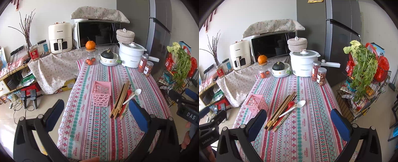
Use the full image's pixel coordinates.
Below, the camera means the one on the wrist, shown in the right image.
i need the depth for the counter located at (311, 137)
26.3 centimetres
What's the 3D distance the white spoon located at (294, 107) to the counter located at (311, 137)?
16.6 centimetres
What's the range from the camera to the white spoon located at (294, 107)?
37.7 centimetres
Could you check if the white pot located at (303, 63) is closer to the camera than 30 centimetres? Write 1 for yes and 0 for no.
0
